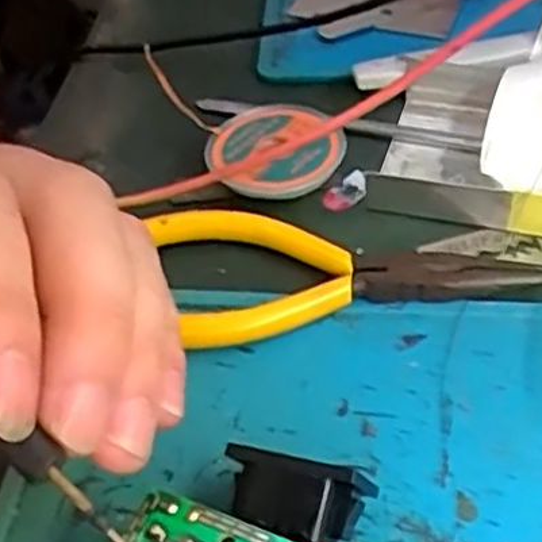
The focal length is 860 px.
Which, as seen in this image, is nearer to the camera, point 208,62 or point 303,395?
point 303,395

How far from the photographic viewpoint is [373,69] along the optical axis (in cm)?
30.6

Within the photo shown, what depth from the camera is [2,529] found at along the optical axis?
21.6cm

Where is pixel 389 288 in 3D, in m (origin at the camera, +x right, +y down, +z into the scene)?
(0.034, 0.005, 0.247)

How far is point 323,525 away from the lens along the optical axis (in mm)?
196

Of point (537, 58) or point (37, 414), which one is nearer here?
point (37, 414)

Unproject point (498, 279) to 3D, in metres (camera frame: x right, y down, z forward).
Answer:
(0.065, 0.002, 0.243)

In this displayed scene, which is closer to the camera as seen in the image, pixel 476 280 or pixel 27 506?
pixel 27 506

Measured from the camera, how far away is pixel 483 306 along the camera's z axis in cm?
24.4

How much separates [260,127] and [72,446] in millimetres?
164

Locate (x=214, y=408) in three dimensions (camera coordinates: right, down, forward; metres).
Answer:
(-0.015, 0.037, 0.232)

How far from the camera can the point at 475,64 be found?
0.303 m

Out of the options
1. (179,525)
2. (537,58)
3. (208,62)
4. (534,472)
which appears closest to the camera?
(179,525)

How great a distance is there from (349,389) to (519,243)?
0.248 ft

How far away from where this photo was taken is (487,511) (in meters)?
0.205

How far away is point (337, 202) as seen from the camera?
28.3 centimetres

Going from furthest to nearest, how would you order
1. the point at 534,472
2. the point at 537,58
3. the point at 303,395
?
1. the point at 537,58
2. the point at 303,395
3. the point at 534,472

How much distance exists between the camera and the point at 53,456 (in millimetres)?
154

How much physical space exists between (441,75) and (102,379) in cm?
19.7

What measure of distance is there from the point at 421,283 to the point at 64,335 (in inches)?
4.69

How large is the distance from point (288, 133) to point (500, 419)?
12.2 cm

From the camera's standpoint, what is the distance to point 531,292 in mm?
241
